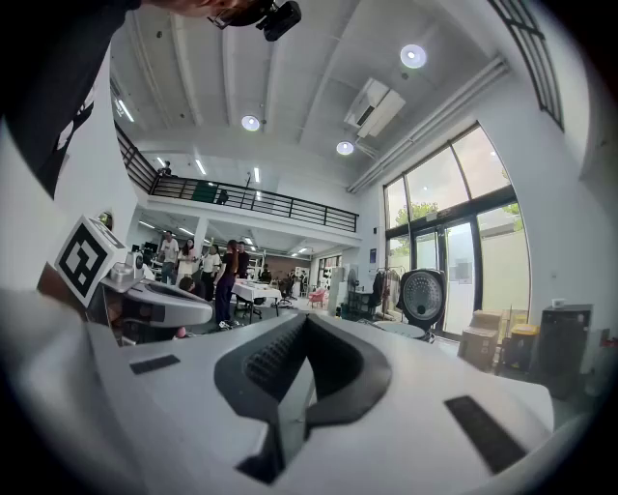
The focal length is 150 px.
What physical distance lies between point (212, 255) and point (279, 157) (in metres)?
4.241

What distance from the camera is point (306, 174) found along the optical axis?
5279 mm

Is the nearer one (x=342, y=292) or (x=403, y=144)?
(x=403, y=144)

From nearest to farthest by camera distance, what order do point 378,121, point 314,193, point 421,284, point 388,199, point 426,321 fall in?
1. point 426,321
2. point 421,284
3. point 378,121
4. point 388,199
5. point 314,193

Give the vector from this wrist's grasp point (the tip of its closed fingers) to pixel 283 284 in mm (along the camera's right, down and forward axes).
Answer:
(-1115, 1693, 5944)

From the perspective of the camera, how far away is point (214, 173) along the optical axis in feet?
19.173

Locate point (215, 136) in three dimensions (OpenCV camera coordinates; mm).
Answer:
(-3698, -4229, 4366)

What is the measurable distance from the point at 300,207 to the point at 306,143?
242.6 centimetres

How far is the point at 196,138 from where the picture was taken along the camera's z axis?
4214mm

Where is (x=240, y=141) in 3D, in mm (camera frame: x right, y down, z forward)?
(-2651, -3953, 4628)

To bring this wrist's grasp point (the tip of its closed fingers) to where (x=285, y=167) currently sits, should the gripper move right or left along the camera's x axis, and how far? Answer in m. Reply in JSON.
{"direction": "left", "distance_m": 0.921}

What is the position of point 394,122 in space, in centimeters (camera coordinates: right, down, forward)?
(253.2, -363.2, 320.7)

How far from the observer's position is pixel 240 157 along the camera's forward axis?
15.774 ft

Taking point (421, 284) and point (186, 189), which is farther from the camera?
point (186, 189)

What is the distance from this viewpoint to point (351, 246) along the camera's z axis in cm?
526.8

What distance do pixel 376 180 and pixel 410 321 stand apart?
5.344 meters

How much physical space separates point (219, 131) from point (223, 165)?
1.493 metres

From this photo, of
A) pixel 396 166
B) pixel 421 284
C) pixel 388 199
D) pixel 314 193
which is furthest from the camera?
pixel 314 193

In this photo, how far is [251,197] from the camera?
15.493ft

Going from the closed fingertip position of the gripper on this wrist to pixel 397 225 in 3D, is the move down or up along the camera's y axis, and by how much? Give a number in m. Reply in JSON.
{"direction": "up", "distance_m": 0.608}

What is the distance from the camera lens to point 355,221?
556.6cm

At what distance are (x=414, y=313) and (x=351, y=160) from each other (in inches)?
234.22

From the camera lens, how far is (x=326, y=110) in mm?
3401

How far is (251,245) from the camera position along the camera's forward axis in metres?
7.151

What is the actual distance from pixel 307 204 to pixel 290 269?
3.894 m

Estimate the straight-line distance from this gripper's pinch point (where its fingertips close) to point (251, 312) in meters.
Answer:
3.079

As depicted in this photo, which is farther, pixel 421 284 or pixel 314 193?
pixel 314 193
